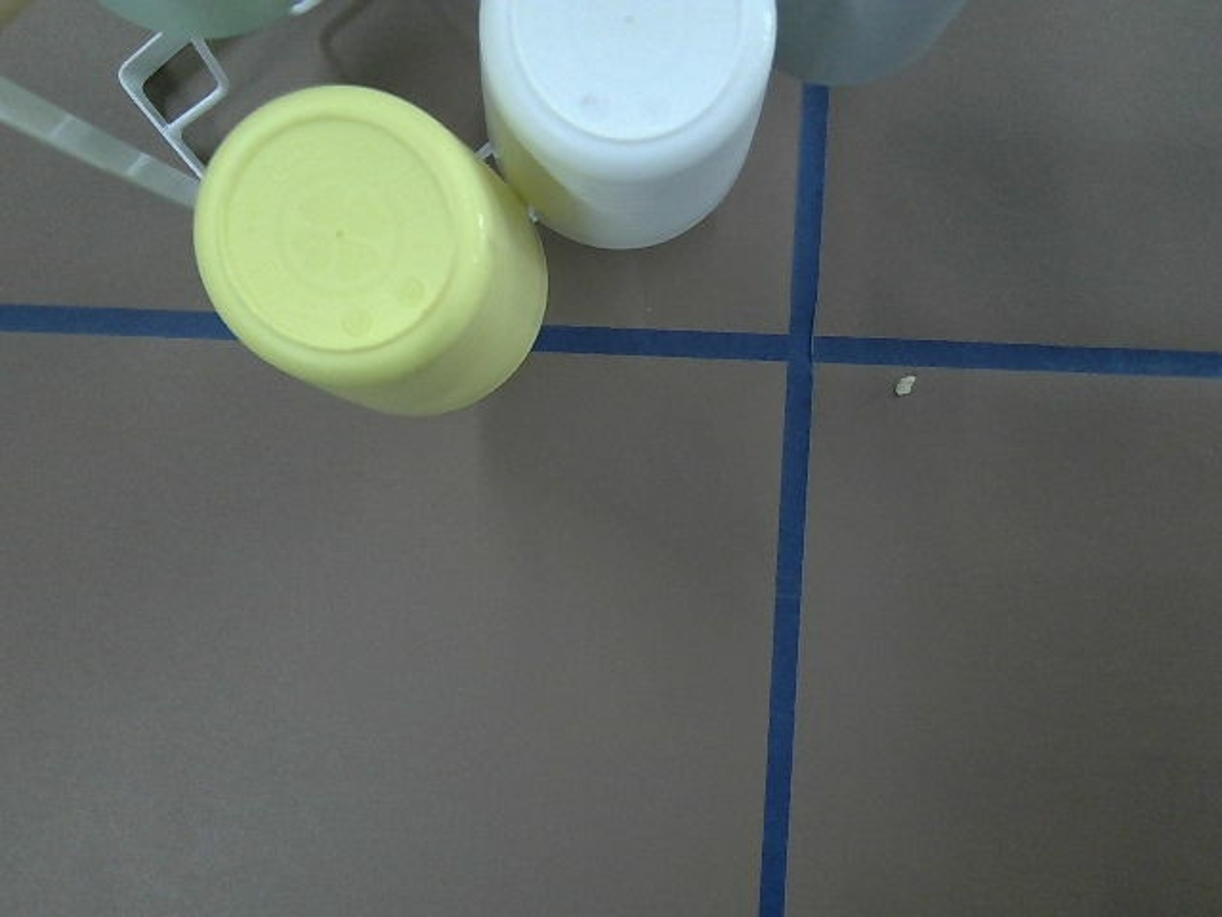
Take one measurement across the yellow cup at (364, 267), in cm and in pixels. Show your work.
Actual size ≈ 5.5 cm
Endpoints: (308, 380), (437, 122)
Size in pixels = √((437 − 308)² + (380 − 122)²) = 288 px
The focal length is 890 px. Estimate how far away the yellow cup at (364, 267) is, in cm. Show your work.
Distance = focal length × actual size ÷ size in pixels = 890 × 5.5 ÷ 288 = 17.0 cm
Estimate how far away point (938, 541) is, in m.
0.335
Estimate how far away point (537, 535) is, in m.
0.332
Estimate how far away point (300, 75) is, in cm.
31.6
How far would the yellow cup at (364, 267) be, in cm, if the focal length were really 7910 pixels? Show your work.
Distance = focal length × actual size ÷ size in pixels = 7910 × 5.5 ÷ 288 = 151.1 cm
